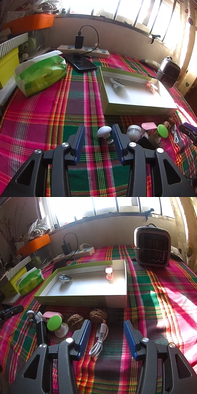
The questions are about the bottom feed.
How far is the small grey fan heater seen at (152, 247) from me, looking through this camera? No need to be exact. Spell it out.

Twenty-one centimetres.

For this image, is pixel (108, 363) less than 20 centimetres away from the camera?

Yes.

How far is the dark-topped knob seen at (64, 278) from where the picture was taken? No need to be exact. Spell it out.

Twenty-eight centimetres.

